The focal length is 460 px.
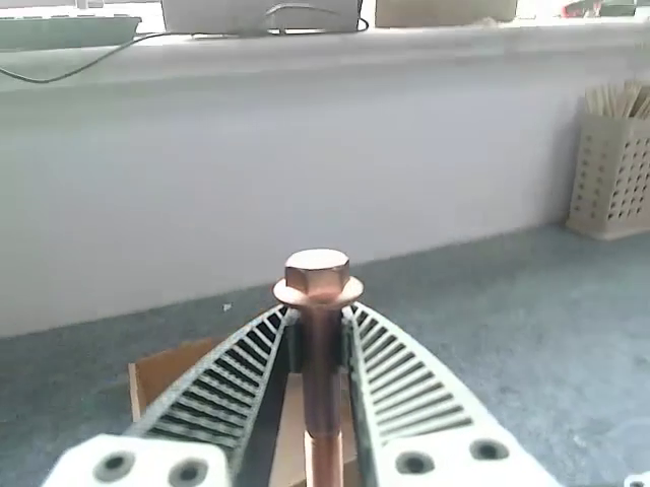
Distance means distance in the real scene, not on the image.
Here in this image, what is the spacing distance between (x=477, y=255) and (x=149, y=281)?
15.87 inches

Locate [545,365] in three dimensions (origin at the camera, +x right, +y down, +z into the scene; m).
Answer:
(0.197, 0.109, 0.411)

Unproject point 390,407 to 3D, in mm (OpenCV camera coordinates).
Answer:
(13, 32, 89)

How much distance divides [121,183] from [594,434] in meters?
0.46

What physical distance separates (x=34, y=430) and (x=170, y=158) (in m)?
0.26

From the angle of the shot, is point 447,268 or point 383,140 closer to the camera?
point 383,140

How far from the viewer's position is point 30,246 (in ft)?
1.44

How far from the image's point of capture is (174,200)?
1.529ft

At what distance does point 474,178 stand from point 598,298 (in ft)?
0.65

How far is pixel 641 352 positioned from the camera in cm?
42.2

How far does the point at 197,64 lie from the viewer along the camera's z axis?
39.0cm

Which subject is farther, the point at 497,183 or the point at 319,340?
the point at 497,183

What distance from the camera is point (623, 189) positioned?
1.938 ft

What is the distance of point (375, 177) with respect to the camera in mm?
534

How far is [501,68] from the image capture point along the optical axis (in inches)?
20.84

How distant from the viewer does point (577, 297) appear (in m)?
0.51

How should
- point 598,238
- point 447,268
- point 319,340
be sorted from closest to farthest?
point 319,340, point 447,268, point 598,238

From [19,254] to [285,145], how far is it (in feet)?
0.91

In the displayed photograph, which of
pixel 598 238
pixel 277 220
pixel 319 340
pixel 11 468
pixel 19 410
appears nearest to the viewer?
pixel 319 340

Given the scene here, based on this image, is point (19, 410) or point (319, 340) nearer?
point (319, 340)

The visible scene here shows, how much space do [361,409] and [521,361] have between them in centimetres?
37.4

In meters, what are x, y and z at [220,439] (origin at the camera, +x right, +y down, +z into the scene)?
(-0.019, 0.035, 0.082)

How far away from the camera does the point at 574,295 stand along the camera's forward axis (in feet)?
1.67
